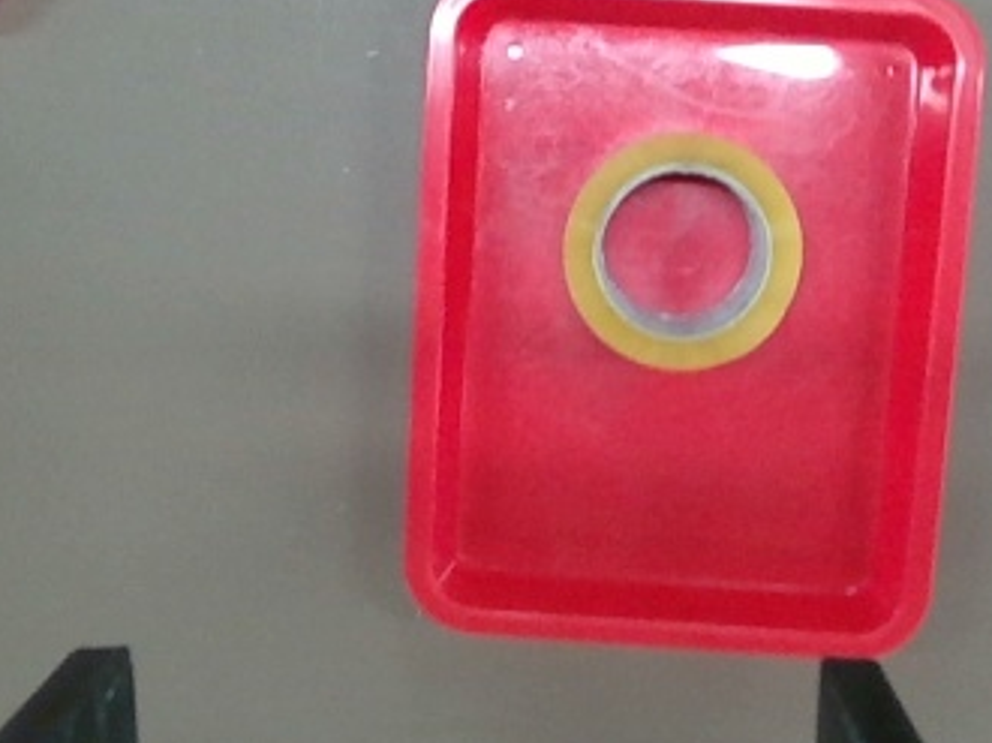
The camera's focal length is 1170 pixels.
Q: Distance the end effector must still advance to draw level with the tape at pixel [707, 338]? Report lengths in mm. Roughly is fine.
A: About 375 millimetres.
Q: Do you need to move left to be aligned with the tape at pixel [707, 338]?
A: No.
